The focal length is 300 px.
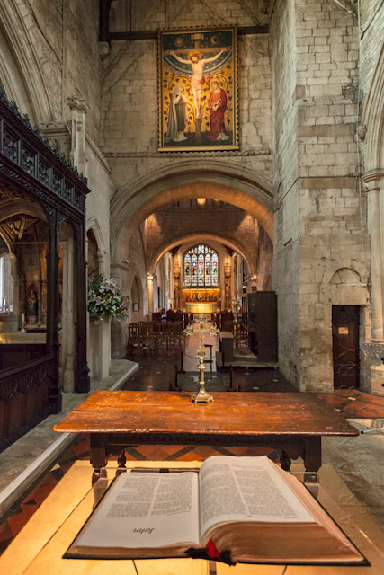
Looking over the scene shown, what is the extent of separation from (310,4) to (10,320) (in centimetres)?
1126

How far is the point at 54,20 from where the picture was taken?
6613 millimetres

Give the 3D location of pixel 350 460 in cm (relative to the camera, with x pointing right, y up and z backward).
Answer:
(173, -189, -333)

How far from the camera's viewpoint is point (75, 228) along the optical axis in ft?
17.4

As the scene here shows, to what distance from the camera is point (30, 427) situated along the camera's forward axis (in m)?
3.75

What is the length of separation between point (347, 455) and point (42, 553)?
11.3 feet

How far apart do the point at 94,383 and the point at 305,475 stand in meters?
5.07

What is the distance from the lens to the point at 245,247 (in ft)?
53.6

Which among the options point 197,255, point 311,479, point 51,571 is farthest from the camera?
point 197,255

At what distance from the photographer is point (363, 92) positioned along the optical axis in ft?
20.0

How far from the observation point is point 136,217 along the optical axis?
31.2 feet

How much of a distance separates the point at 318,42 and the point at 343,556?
326 inches

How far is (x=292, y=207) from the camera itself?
6.74m

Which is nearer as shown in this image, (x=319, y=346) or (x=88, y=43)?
(x=319, y=346)

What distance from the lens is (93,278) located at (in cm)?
684

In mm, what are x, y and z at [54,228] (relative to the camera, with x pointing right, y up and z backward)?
(-2043, 875, -4520)

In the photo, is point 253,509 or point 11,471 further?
point 11,471

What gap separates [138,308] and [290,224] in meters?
8.96

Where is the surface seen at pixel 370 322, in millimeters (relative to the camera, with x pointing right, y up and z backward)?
(3595, -714, -6113)

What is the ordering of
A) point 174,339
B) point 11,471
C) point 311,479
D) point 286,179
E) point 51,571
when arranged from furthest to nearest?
1. point 174,339
2. point 286,179
3. point 11,471
4. point 311,479
5. point 51,571

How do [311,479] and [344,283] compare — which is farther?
[344,283]

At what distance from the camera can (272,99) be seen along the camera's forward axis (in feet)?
28.1

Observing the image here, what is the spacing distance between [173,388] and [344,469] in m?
2.77
